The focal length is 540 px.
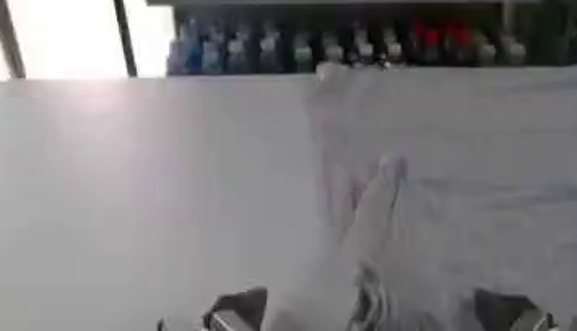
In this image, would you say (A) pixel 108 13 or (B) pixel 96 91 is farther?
(A) pixel 108 13

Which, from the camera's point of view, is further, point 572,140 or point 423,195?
point 572,140

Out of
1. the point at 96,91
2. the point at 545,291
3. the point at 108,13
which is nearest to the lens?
the point at 545,291

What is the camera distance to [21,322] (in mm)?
239

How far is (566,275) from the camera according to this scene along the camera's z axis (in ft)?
0.791

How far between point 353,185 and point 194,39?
3.753 ft

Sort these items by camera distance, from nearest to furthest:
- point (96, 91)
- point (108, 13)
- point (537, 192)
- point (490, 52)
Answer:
point (537, 192)
point (96, 91)
point (490, 52)
point (108, 13)

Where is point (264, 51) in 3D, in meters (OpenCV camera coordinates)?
(-0.052, -0.261, 1.238)

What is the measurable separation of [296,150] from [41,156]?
0.169 m

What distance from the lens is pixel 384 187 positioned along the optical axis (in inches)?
12.32

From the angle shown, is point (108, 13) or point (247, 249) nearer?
point (247, 249)

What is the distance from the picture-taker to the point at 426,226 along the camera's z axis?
0.919 ft

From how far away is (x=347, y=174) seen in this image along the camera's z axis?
1.088 feet

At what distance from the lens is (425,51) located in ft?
3.992

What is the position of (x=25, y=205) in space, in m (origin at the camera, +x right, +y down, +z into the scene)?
(-0.149, 0.023, 0.321)

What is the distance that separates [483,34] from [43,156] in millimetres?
1169

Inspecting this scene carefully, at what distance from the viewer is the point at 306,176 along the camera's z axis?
1.093 ft

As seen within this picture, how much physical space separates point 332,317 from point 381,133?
176 mm

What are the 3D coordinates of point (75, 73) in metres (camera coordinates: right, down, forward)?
(-0.747, -0.325, 1.978)

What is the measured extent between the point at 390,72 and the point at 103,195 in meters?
0.267

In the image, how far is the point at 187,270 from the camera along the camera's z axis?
262 millimetres

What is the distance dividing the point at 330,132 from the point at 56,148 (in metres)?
0.189

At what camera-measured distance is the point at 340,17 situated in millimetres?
1415
